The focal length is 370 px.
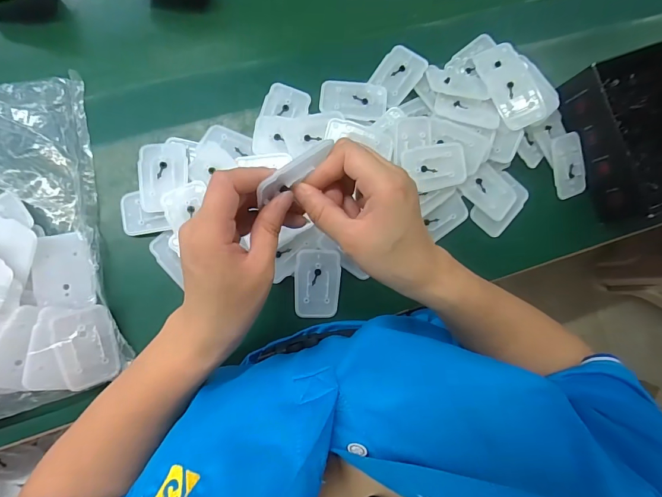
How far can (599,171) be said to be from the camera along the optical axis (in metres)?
0.405

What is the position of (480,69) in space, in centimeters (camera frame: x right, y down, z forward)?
(16.4, -19.7, 40.9)

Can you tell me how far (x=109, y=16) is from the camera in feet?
1.291

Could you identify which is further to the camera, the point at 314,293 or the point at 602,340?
the point at 602,340

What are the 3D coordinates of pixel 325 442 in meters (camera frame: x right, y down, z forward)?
(-0.003, 0.094, 0.180)

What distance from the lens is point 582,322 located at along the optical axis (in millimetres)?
1250

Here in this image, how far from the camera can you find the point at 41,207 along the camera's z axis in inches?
13.74

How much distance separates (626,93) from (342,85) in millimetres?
322

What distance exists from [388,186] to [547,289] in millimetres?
1244

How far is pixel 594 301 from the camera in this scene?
1.198 meters

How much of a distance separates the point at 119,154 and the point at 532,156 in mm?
439

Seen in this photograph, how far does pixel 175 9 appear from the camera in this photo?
403mm

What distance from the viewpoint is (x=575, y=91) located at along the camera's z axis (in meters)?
0.401

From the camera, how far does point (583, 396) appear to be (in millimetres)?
248

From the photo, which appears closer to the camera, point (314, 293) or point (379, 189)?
point (379, 189)

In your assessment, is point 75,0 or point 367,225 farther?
point 75,0

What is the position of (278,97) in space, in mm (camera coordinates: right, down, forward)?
(-55, -157, 386)

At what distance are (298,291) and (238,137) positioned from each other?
0.166 m

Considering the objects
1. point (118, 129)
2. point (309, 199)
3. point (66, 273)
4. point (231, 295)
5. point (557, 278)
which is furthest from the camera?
point (557, 278)

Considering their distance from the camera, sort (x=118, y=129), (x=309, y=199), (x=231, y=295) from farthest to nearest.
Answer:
(x=118, y=129) > (x=309, y=199) > (x=231, y=295)

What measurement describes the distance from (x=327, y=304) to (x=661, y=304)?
48.43 inches

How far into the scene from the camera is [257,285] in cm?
23.8
